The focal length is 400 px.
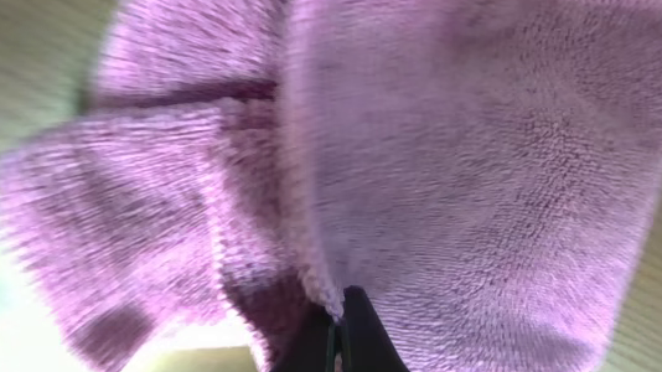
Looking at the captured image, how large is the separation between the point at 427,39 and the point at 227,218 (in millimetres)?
77

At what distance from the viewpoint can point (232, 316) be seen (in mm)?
126

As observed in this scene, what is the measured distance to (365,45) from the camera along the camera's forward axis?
4.33 inches

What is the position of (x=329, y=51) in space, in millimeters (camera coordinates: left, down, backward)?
(0, -37, -109)

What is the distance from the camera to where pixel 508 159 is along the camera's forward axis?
12.7 centimetres

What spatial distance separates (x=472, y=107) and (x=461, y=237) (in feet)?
0.141

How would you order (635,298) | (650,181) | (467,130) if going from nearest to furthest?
(467,130) → (650,181) → (635,298)

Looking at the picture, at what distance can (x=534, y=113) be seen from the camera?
12.4 cm

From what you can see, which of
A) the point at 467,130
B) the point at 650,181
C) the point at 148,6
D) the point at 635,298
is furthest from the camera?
the point at 635,298

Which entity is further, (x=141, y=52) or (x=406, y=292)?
(x=406, y=292)

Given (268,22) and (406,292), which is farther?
(406,292)

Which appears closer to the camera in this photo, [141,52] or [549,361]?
[141,52]

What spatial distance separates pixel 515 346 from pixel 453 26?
4.61 inches

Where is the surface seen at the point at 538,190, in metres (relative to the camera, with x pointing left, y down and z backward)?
(-0.069, 0.001, -0.133)

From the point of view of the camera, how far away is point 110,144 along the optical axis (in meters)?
0.108

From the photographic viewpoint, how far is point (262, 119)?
0.372 ft

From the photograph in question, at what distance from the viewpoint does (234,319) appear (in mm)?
126

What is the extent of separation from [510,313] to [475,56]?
0.093 meters

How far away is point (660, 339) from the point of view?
7.41 inches

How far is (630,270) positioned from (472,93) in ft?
0.352

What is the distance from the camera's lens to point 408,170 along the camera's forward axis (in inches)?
4.87

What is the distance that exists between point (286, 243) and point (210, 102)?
0.153 ft

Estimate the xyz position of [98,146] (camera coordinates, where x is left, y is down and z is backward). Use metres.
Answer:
(0.063, -0.011, -0.108)
